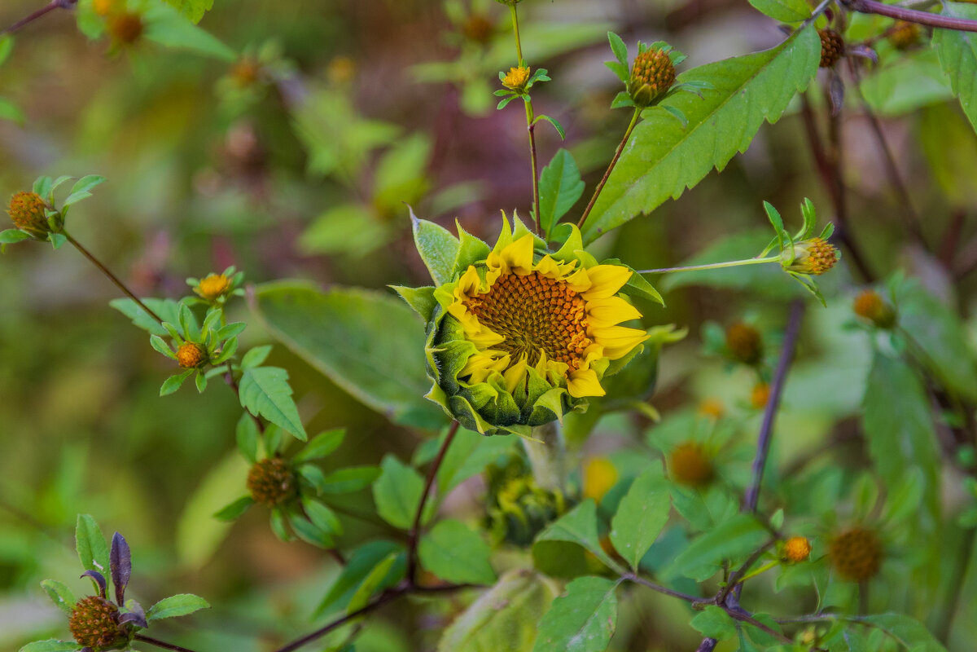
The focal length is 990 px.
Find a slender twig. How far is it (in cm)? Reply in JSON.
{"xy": [773, 405], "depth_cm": 30.1}
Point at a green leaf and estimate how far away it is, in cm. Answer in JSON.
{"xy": [707, 129], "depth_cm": 24.4}
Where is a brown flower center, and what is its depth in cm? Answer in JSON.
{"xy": [534, 318], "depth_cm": 23.7}
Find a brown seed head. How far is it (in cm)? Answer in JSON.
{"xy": [810, 256], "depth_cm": 22.5}
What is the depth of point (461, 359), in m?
0.226
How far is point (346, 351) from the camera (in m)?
0.329
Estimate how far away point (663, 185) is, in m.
0.243
